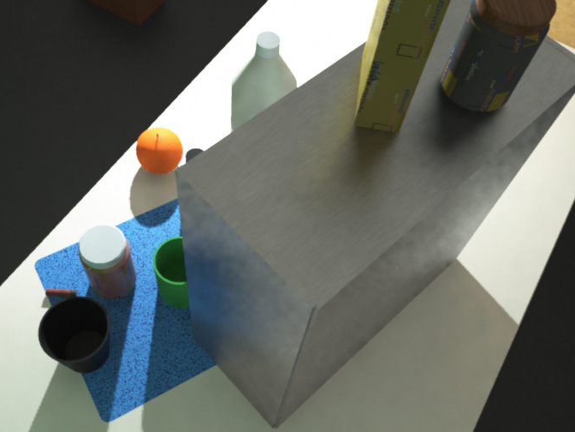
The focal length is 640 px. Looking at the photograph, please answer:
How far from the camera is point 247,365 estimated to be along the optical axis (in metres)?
0.744

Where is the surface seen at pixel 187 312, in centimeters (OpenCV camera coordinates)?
(-14.4, 13.9, 91.4)

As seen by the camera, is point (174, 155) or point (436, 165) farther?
point (174, 155)

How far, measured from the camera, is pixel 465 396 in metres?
0.891

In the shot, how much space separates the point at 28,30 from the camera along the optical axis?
2420mm

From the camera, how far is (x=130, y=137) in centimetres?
221.0

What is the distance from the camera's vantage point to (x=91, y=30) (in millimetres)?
2449

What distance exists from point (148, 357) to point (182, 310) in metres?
0.082

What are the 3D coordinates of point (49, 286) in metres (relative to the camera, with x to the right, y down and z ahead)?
(-0.347, 0.103, 0.914)

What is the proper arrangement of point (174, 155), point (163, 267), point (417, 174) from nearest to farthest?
1. point (417, 174)
2. point (163, 267)
3. point (174, 155)

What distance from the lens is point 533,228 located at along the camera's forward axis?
104.1 centimetres

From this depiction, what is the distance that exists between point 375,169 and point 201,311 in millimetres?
316

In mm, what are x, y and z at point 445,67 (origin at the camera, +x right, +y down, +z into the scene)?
(145, -137, 592)

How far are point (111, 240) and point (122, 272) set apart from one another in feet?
0.161

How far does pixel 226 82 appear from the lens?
113.9 cm

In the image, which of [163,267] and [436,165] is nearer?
[436,165]

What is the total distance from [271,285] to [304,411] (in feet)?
1.310

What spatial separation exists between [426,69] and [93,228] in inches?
18.80

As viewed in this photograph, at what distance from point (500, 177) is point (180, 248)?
0.444 m

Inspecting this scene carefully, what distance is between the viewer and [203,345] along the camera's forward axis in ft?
2.864

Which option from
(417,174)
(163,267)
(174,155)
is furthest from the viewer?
(174,155)

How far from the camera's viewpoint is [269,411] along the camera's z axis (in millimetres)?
795
